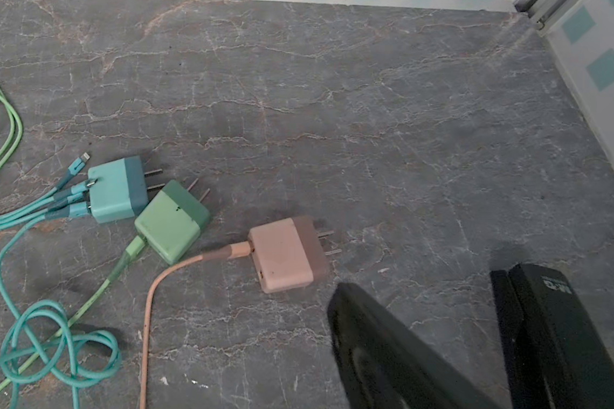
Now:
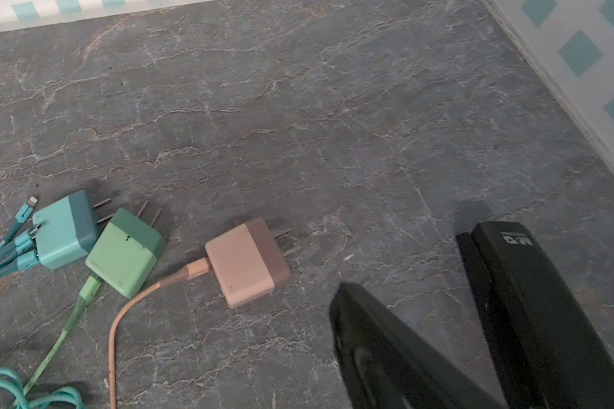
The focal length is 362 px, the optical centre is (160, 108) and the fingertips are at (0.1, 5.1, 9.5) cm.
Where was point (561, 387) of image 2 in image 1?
out of view
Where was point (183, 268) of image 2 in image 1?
[225, 246]
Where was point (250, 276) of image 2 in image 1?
[290, 268]
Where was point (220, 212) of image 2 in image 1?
[264, 204]
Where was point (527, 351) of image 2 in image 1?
[549, 390]
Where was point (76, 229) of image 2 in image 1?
[129, 191]
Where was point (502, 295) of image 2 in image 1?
[533, 334]
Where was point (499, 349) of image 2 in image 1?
[519, 383]
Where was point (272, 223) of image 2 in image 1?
[316, 223]
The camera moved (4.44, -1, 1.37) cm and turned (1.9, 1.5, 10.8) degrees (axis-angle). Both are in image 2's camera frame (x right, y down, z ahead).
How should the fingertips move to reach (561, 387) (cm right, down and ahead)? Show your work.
Same point in image 1: out of view, so can't triangulate
Depth by eye ≈ 17.7 cm
Right of the camera ≈ 19.6 cm
Down from the camera ≈ 12.7 cm
From the fingertips = (right, down, depth) - fingertips = (19.6, 12.7, 17.7) - (0.1, 5.1, 9.5) = (19.5, 7.6, 8.2) cm
Between the fingers? no
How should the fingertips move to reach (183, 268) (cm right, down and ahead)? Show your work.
Same point in image 1: (225, 246)
Lens distortion: small
Without the rotation = (225, 246) rotated by (-1.9, -1.5, -10.8) degrees = (242, 245)
Shift in x = 242 - 183 = 59 px
Pixels from centre = 242 - 160 = 82 px
Depth = (focal length · move right - pixels from centre · move ahead) / shift = (362 · 4.44 - 82 · 1.37) / 59 = (1607.28 - 112.34) / 59 = 1494.94 / 59 = 25.3 cm
Right of the camera ≈ 1.6 cm
Down from the camera ≈ 10.4 cm
From the fingertips = (right, down, depth) - fingertips = (1.6, 10.4, 25.3) - (0.1, 5.1, 9.5) = (1.5, 5.3, 15.8) cm
Between the fingers? no
